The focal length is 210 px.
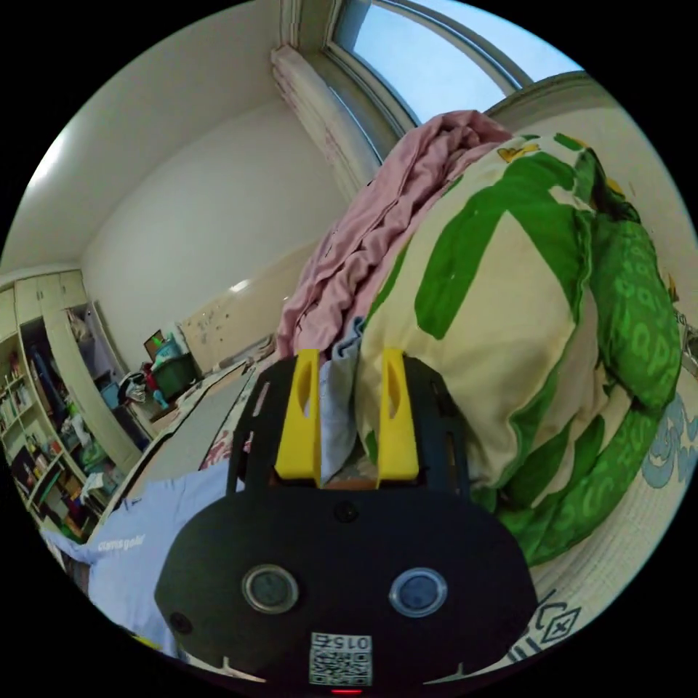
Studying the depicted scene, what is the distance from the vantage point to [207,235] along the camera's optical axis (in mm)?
2174

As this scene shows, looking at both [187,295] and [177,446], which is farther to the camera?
[187,295]

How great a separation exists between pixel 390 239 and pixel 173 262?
333.9cm

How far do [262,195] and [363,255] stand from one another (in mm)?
2790

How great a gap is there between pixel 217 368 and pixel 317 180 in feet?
9.41

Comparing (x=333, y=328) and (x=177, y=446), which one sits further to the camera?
(x=177, y=446)

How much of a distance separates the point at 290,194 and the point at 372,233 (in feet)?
8.72

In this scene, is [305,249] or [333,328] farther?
[305,249]

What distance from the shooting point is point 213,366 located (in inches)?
99.90

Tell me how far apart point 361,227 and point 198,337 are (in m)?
3.01

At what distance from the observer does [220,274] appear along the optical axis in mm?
2376

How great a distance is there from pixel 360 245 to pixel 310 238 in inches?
93.84

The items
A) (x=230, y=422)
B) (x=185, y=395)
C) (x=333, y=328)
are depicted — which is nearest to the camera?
(x=333, y=328)

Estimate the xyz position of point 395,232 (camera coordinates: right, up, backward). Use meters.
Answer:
(0.110, 0.284, -0.428)

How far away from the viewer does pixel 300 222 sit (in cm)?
234.8

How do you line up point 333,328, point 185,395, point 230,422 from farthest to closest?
point 185,395 → point 230,422 → point 333,328

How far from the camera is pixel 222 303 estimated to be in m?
2.48

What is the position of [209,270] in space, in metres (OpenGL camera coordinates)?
(-1.913, 1.142, -2.331)

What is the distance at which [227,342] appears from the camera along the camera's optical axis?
8.490ft

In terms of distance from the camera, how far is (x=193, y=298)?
94.33 inches

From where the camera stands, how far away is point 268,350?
72.02 inches

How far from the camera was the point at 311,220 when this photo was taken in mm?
2364

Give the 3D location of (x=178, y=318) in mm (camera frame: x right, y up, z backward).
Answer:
(-2511, 532, -2424)
